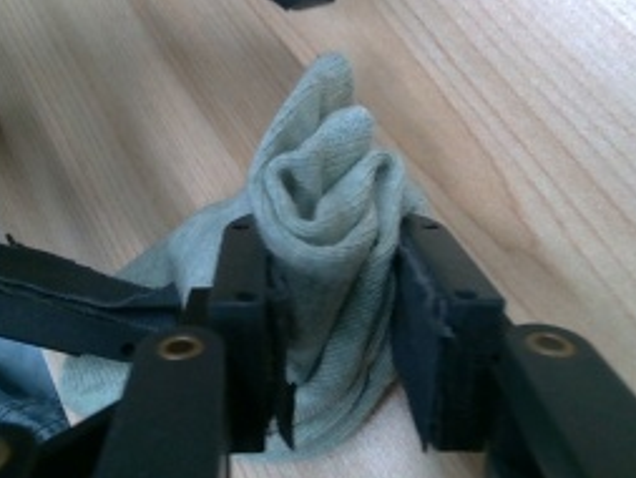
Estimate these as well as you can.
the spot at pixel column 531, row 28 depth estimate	112 mm.
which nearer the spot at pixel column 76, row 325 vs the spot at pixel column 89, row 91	The spot at pixel column 76, row 325.
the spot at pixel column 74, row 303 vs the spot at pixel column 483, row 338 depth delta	36 mm.
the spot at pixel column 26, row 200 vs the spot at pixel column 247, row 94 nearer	The spot at pixel column 247, row 94.
